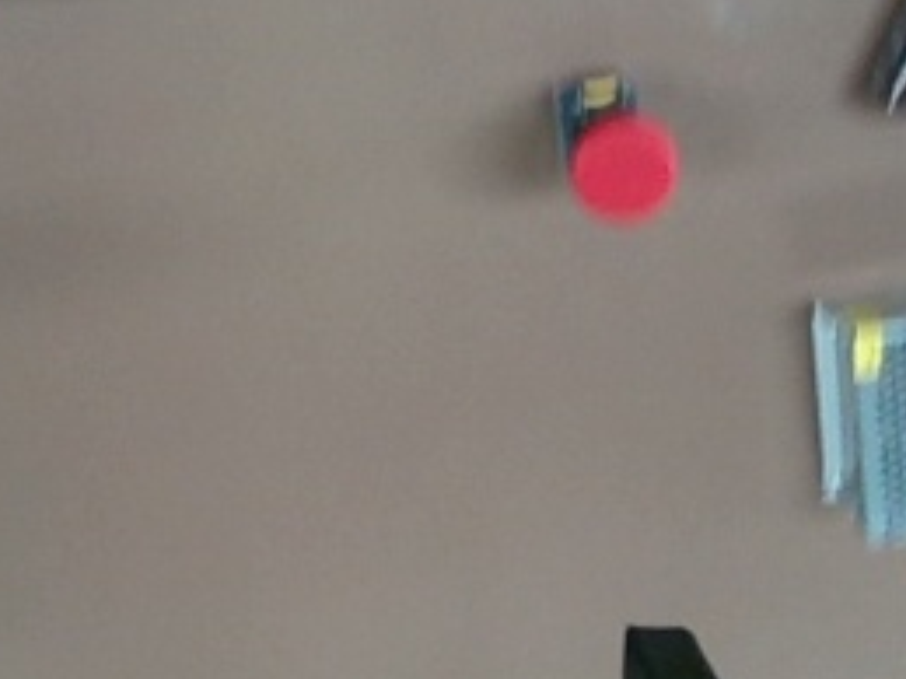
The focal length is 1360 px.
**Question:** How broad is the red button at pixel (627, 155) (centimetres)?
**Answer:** Maybe 3.8 centimetres.

